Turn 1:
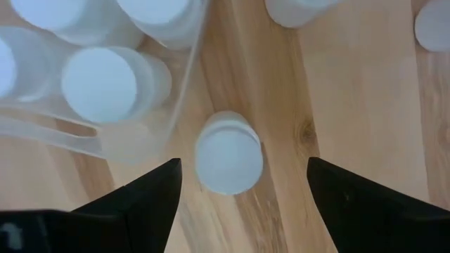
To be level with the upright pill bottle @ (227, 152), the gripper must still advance 9 mm.
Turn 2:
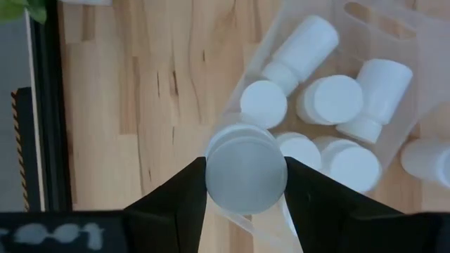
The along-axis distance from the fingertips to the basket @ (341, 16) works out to 165 mm.
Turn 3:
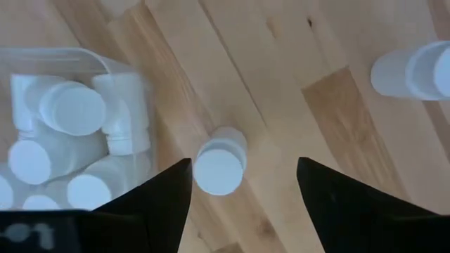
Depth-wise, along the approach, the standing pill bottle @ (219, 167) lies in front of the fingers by 46 mm.
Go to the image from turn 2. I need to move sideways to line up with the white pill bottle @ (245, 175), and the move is 2 mm to the left.
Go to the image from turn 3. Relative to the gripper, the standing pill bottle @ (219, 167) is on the left.
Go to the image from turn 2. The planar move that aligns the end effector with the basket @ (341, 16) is 110 mm to the right and 85 mm up.
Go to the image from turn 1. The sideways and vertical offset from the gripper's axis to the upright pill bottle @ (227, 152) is 9 mm to the left and 4 mm up.
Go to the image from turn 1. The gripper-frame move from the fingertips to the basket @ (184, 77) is 43 mm to the left, 32 mm up and 85 mm forward.
